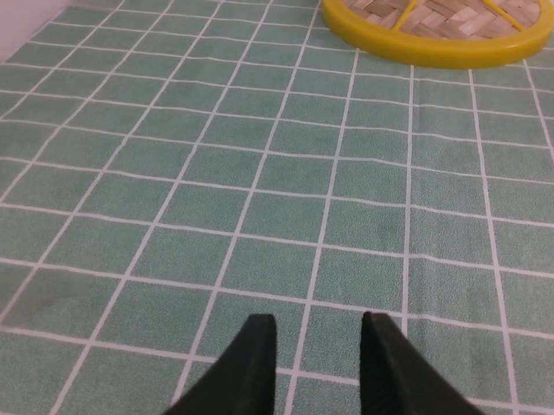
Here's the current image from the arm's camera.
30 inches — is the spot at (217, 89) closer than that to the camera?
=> yes
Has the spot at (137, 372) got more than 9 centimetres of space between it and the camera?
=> yes
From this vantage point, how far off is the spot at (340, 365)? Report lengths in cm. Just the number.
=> 22.6
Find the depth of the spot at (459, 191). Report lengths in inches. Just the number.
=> 12.4
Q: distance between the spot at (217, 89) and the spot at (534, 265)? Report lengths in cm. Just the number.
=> 25.4
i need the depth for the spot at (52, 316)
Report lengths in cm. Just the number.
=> 24.7
